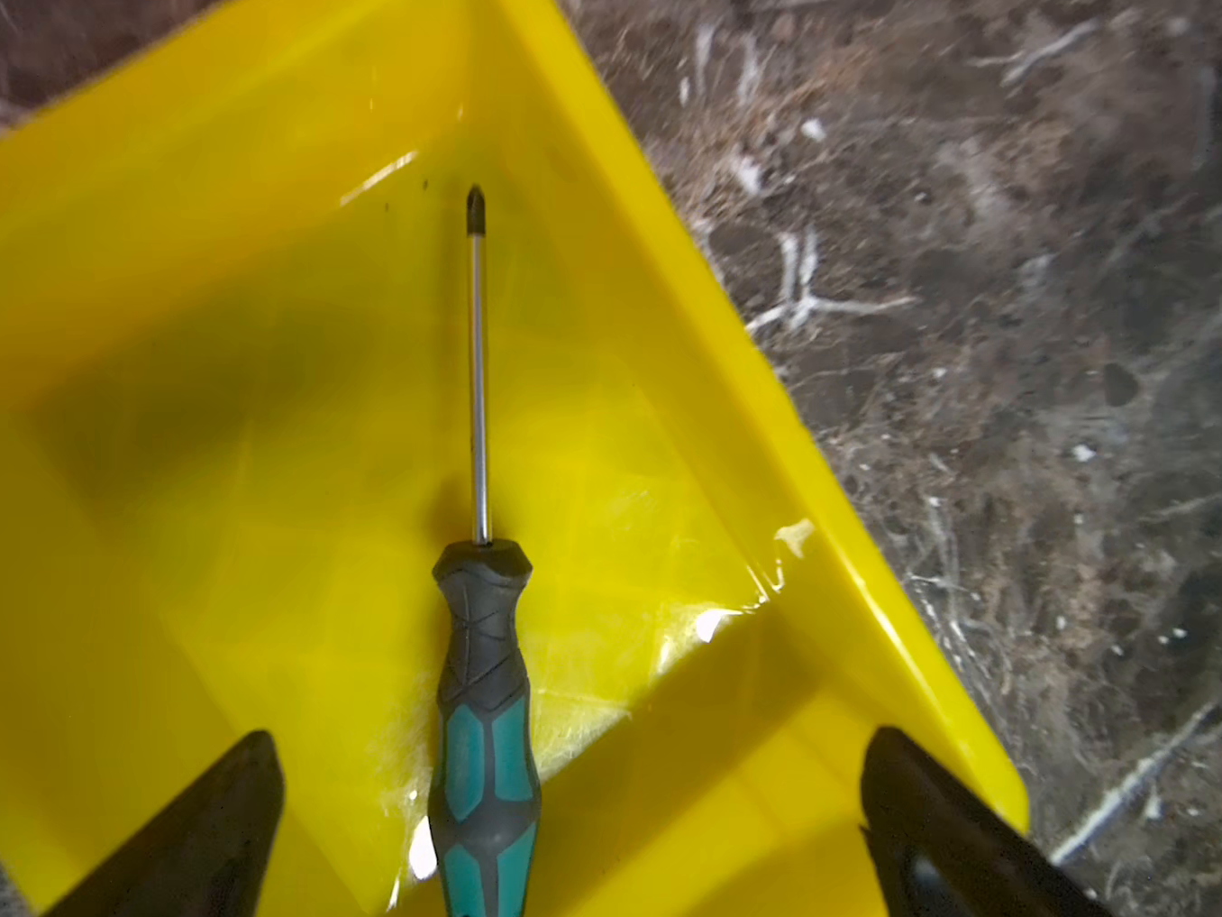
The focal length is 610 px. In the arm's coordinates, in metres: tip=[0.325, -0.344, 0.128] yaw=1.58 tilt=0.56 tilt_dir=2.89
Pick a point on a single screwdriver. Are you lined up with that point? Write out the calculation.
Single screwdriver: at (482, 736)
Going straight down, the gripper lands at: (526, 612)
Offset right in the image ≈ -0.014 m
Offset up in the image ≈ -0.023 m
Image right, in the arm's axes = (cos(yaw), sin(yaw)) = (cos(1.58), sin(1.58)) = (-0.009, 1.000)
Image up, in the arm's axes = (-sin(yaw), cos(yaw)) = (-1.000, -0.009)
Move = offset right × image right + offset up × image up = -0.014 × (-0.009, 1.000) + (-0.023) × (-1.000, -0.009) = (0.023, -0.014) m
Target = tip + move = (0.325, -0.344) + (0.023, -0.014) = (0.348, -0.358) m
Distance to move = √(0.023² + (-0.014)²) = 0.027 m
Lined up (within 0.02 m)? 0.027 ≥ 0.02, so no
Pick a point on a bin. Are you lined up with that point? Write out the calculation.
Bin: at (2, 288)
Going straight down, the gripper lands at: (526, 612)
Offset right in the image ≈ -0.113 m
Offset up in the image ≈ 0.078 m
Image right, in the arm's axes = (cos(yaw), sin(yaw)) = (cos(1.58), sin(1.58)) = (-0.009, 1.000)
Image up, in the arm's axes = (-sin(yaw), cos(yaw)) = (-1.000, -0.009)
Move = offset right × image right + offset up × image up = -0.113 × (-0.009, 1.000) + 0.078 × (-1.000, -0.009) = (-0.077, -0.114) m
Target = tip + move = (0.325, -0.344) + (-0.077, -0.114) = (0.248, -0.458) m
Distance to move = √((-0.077)² + (-0.114)²) = 0.138 m
Lined up (within 0.02 m)? 0.138 ≥ 0.02, so no
